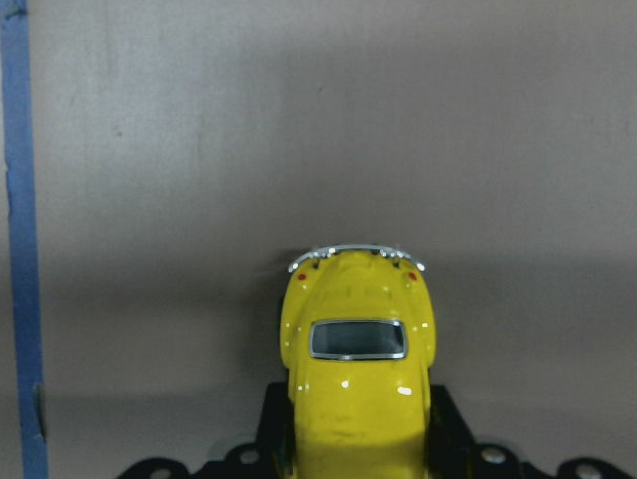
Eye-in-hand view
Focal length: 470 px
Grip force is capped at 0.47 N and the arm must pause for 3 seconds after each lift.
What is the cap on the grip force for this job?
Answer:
The grip force is capped at 0.47 N.
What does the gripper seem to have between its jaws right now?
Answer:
It appears to have a yellow toy car between its jaws.
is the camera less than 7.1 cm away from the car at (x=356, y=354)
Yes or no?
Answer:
no
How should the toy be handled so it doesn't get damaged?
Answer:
Hold it gently by the sides of its body and avoid pressing on the window or the thin chrome bumper.
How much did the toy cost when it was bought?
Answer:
I can't tell what it cost from a photo.
